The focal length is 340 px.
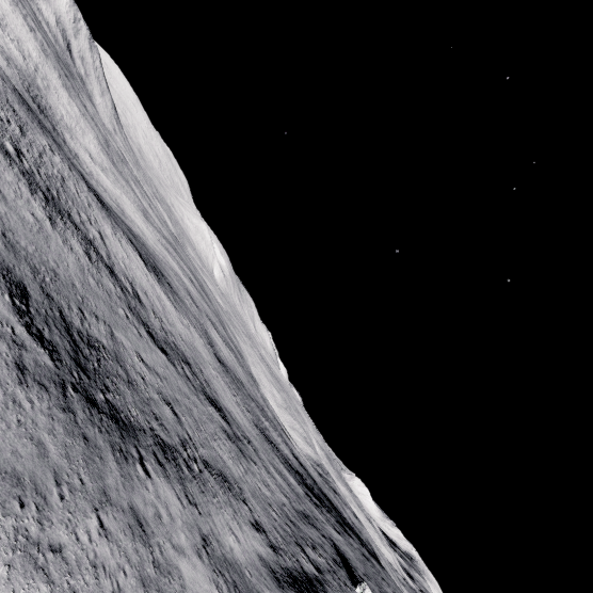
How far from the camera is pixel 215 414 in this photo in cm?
3081

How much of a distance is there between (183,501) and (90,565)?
6909 mm

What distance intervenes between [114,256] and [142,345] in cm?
1246

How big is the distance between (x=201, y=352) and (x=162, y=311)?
928 cm

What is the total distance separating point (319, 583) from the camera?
2403cm

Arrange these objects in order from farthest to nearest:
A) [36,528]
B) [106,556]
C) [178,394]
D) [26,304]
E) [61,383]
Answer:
[178,394] → [26,304] → [61,383] → [106,556] → [36,528]

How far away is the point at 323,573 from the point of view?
26557 mm

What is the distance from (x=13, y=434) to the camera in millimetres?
8982

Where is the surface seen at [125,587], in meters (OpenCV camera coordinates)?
(-4.78, 8.04, 9.26)

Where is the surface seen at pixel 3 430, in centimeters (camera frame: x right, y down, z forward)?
(-791, 361, 879)

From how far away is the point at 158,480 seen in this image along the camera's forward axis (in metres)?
14.3

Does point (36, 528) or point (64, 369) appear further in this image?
point (64, 369)

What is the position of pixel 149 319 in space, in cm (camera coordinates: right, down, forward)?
(-1350, 211, 3038)

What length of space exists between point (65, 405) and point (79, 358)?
3.51m

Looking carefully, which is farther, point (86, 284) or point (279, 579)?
point (86, 284)

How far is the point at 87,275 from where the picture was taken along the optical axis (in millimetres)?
22480

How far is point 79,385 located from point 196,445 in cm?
985

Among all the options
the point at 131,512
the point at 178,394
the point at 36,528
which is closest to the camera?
the point at 36,528

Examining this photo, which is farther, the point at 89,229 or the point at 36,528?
the point at 89,229

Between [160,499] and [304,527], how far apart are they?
23.2 metres

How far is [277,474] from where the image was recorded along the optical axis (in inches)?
1507

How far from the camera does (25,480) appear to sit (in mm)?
8402

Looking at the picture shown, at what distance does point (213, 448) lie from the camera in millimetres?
23819
